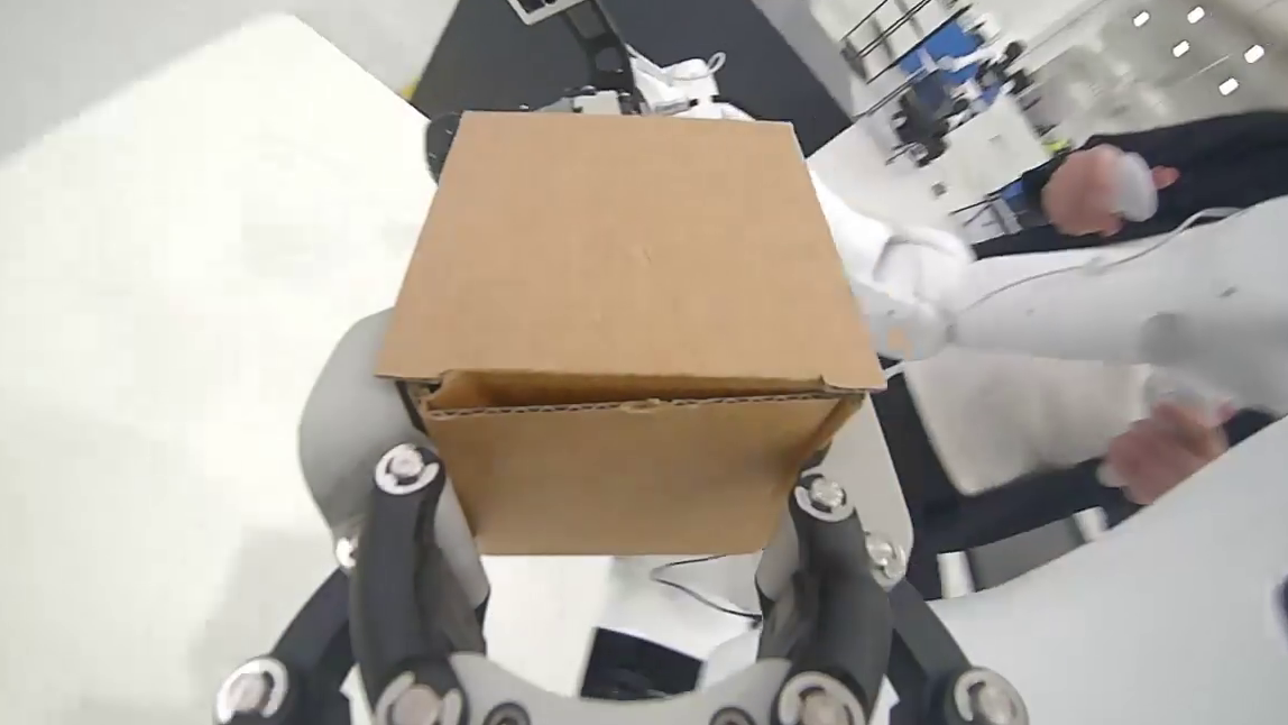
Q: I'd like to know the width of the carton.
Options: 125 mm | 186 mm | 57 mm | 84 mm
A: 84 mm
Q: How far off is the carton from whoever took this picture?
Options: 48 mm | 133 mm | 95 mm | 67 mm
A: 95 mm
